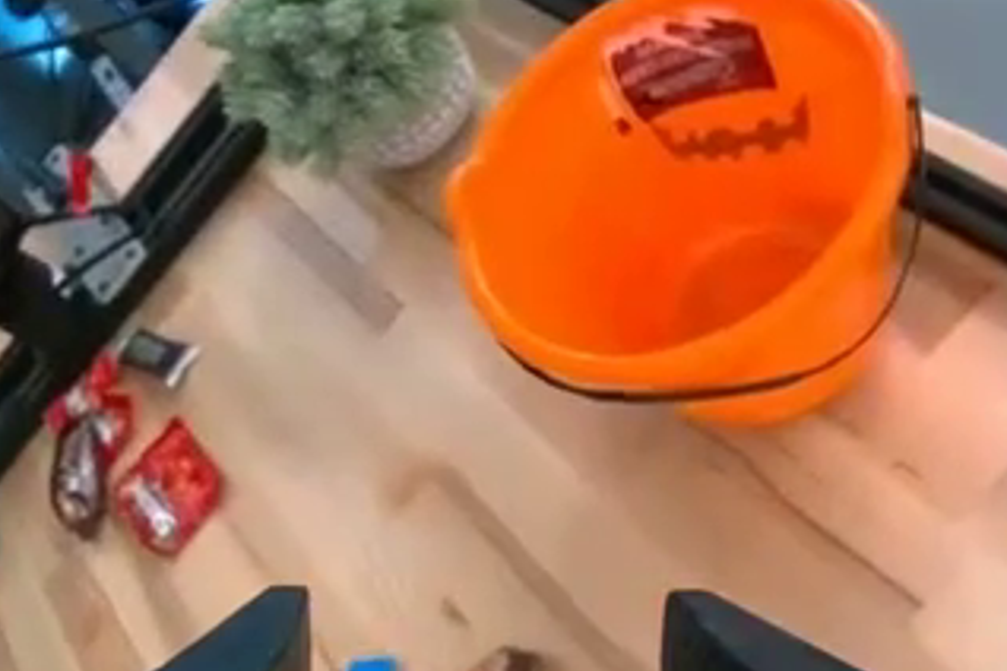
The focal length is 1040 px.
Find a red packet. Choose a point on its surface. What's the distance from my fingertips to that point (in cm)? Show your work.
Where the fingertips would meet: pixel (516, 646), depth ≈ 10.9 cm
Red packet: pixel (172, 489), depth ≈ 65.3 cm
Ahead = object depth - fingertip depth = 65.3 - 10.9 = 54.4 cm
Right of the fingertips ≈ -16.5 cm
Down from the fingertips ≈ -0.7 cm
Straight-line distance = sqrt(ahead^2 + right^2 + down^2) = sqrt(54.4^2 + (-16.5)^2 + (-0.7)^2) = 56.9 cm
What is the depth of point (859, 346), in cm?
42.6
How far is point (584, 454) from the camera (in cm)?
50.3
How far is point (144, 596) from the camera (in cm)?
64.3
